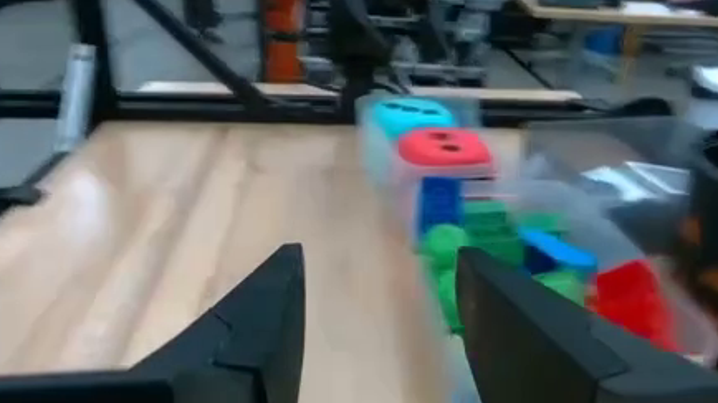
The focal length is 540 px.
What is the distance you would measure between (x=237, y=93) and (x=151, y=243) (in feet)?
1.062

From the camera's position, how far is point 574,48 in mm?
2541

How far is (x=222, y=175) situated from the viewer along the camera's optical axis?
0.602 m

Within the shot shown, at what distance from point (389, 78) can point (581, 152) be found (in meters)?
0.278

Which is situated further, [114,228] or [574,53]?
[574,53]

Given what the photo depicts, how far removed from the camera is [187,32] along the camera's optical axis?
0.697 m

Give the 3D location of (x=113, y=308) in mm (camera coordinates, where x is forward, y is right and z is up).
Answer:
(402, -187, -81)

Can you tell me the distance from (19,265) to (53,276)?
0.127ft

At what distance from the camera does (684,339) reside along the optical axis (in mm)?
300

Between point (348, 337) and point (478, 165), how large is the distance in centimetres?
18.7

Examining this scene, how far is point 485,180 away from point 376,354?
0.542 feet

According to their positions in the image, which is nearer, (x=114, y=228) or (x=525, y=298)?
(x=525, y=298)

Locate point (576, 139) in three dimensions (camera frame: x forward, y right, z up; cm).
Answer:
(57.6, 23.0, 6.6)

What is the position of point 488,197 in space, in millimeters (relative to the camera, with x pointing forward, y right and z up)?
(444, 106, 4)

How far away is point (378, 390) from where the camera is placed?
0.352 m

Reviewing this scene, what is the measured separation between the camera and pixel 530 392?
0.077 m

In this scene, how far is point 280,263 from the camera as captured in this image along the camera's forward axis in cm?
9.4

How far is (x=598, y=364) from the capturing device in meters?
0.063

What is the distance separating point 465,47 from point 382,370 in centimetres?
207.7

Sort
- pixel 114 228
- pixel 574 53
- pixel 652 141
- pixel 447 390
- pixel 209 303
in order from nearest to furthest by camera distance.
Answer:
1. pixel 447 390
2. pixel 209 303
3. pixel 114 228
4. pixel 652 141
5. pixel 574 53

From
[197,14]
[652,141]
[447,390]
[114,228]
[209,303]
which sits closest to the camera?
[447,390]

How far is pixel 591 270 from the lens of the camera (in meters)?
0.364
